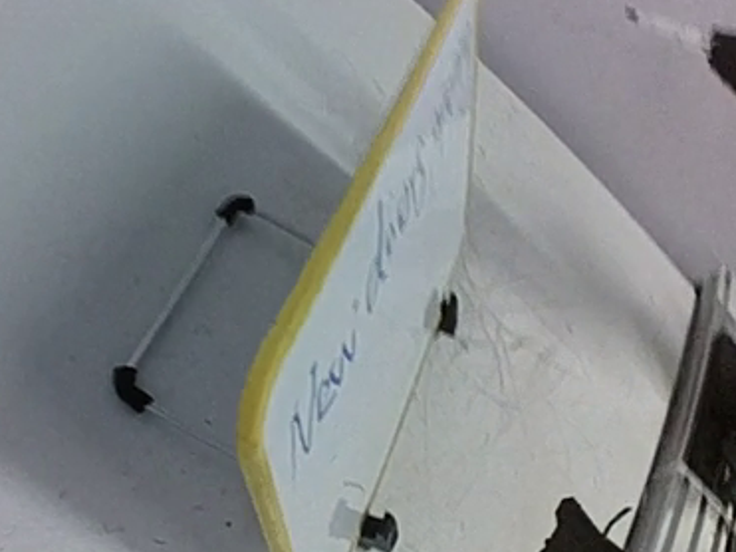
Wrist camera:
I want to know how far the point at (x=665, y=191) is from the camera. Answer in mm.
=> roughly 707mm
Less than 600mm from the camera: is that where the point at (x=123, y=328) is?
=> yes
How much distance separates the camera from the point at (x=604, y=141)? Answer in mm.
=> roughly 713mm
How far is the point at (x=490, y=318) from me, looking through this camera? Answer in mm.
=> roughly 502mm
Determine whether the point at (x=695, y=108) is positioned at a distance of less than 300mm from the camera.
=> no
